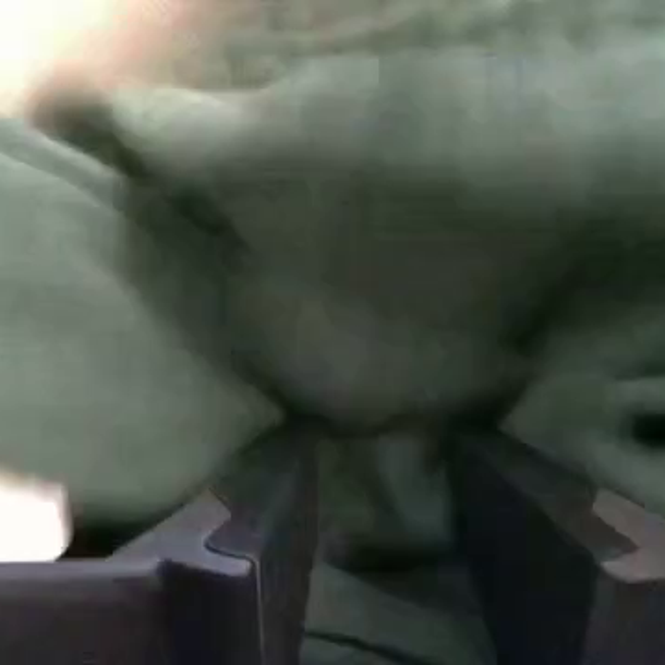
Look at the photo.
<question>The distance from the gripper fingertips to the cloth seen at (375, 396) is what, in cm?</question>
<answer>1.3</answer>
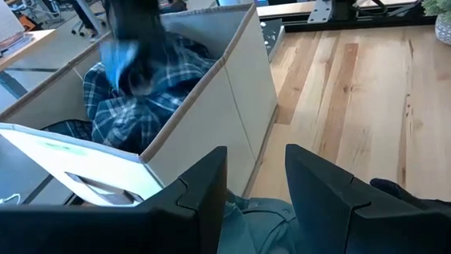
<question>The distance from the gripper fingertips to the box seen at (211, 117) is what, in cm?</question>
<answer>18.9</answer>
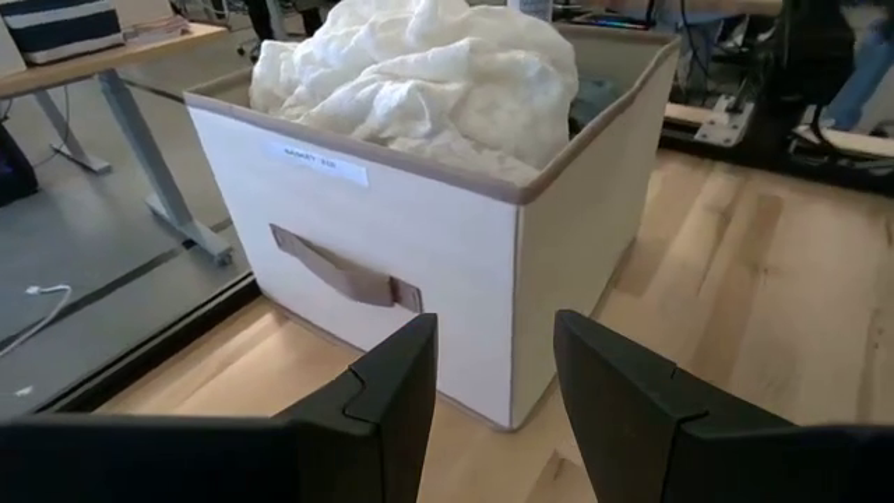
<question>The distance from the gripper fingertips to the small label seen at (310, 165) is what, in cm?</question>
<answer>22.3</answer>
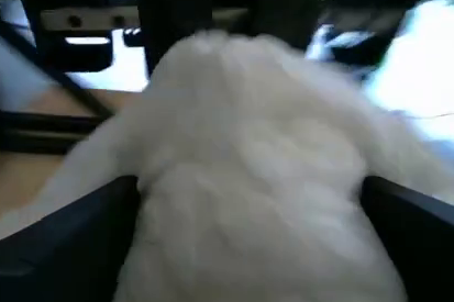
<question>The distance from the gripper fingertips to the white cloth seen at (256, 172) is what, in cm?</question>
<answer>2.3</answer>
